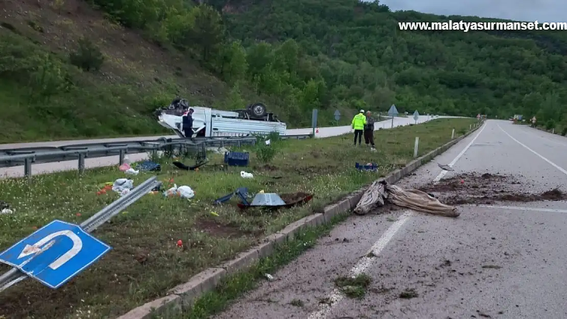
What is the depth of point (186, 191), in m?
8.27
